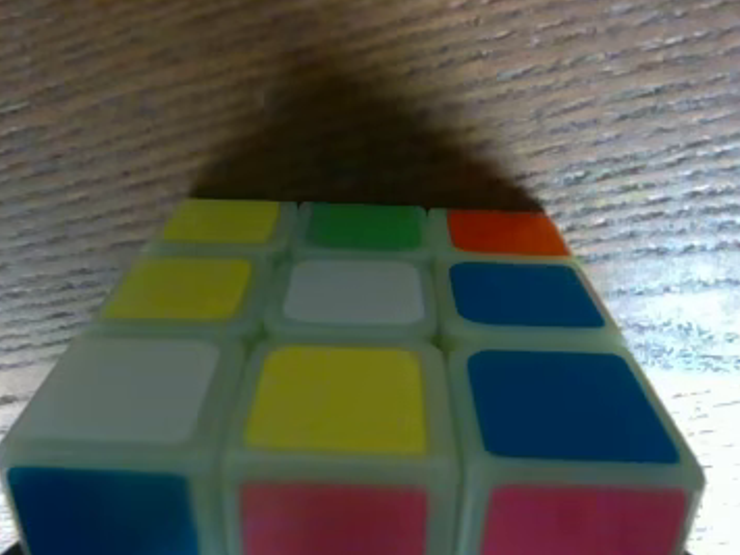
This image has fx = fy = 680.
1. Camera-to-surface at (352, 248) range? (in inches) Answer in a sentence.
It's 3.5 inches away.
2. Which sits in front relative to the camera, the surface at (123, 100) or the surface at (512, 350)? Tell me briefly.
The surface at (512, 350), by the look of it.
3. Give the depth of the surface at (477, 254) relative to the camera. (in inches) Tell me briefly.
About 3.5 inches from the camera.
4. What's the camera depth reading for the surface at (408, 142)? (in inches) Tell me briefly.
About 3.9 inches from the camera.
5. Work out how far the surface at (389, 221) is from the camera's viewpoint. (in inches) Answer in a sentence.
It's about 3.8 inches away.
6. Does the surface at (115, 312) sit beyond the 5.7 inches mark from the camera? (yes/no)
no
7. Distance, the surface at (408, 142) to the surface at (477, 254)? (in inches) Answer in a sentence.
I get 0.8 inches.
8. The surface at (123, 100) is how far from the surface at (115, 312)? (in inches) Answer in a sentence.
That's roughly 1.5 inches.
